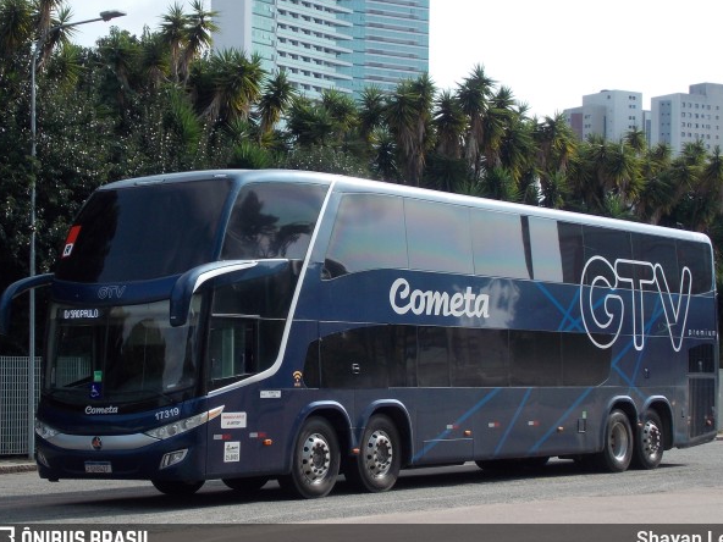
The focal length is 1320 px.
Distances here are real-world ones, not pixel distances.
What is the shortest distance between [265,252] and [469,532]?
4992 mm

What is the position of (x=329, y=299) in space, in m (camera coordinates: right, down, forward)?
(-0.42, 0.37, 17.00)

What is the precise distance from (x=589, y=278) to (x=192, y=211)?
8669mm

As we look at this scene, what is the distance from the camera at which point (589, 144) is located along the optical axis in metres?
51.6

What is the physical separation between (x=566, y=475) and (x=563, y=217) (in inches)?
172

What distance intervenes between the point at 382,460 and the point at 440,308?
2.43 metres

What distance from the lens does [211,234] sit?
15.5m

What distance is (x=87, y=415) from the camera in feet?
51.2

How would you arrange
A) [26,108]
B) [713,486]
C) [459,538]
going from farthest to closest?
[26,108], [713,486], [459,538]

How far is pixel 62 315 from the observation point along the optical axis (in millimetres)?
16318

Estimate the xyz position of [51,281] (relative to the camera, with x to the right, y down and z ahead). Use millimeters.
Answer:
(-3962, 133, 16849)

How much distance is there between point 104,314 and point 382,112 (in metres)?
28.9

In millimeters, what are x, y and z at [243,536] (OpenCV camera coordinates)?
(-1099, 2478, 12288)

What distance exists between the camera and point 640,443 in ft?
76.0

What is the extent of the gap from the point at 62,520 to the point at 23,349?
1611cm

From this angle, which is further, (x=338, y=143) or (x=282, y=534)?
(x=338, y=143)

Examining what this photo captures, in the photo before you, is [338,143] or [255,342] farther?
[338,143]

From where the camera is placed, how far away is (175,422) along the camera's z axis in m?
15.1

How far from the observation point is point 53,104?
2920 cm

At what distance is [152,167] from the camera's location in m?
30.8

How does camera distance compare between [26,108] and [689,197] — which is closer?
[26,108]

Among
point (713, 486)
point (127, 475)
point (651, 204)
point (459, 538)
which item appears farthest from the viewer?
point (651, 204)

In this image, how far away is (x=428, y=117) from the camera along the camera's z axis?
4369 cm
